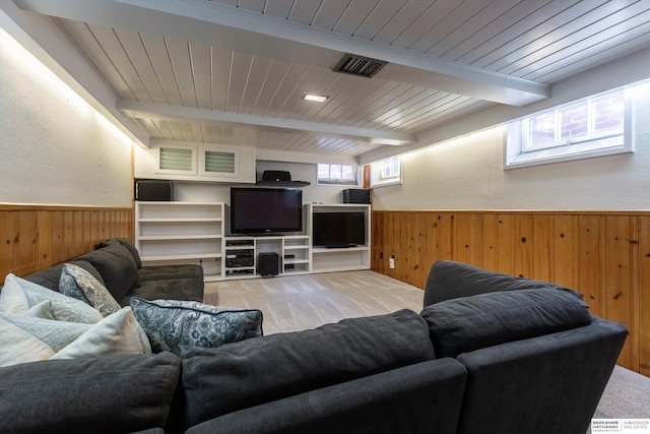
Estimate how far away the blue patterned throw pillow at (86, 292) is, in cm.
133.1
